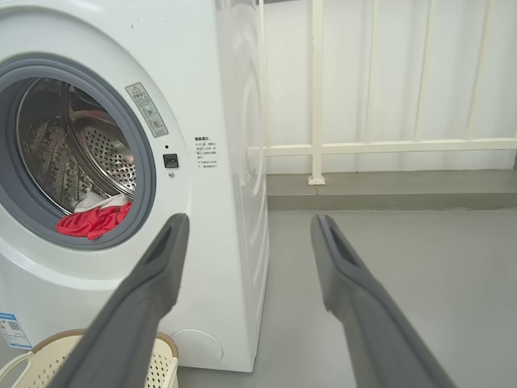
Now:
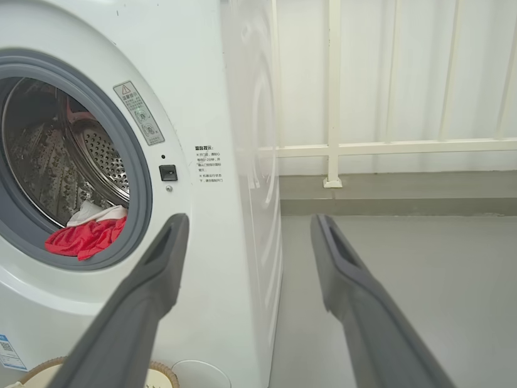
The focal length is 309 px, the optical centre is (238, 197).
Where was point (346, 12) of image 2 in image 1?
[328, 21]
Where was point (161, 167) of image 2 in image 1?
[165, 155]
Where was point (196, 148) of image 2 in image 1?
[196, 139]
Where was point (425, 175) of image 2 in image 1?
[402, 173]
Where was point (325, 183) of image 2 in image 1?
[310, 181]
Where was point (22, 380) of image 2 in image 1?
[33, 350]
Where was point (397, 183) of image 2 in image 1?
[376, 180]
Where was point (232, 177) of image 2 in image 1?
[226, 165]
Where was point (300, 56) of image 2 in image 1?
[286, 61]
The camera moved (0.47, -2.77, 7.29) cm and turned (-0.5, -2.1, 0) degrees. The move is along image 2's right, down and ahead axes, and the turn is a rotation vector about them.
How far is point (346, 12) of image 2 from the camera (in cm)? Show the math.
In image 1: (328, 21)
Lens distortion: small
Without the rotation = (328, 21) rotated by (0.5, 2.1, 0) degrees = (341, 15)
Disparity in x = 341 - 346 = -5 px, too small to triangulate
Depth: about 113.4 cm
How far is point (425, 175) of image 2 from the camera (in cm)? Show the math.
In image 1: (402, 173)
Lens distortion: small
Without the rotation = (402, 173) rotated by (0.5, 2.1, 0) degrees = (417, 170)
Disparity in x = 417 - 425 = -8 px, too small to triangulate
Depth: about 129.6 cm
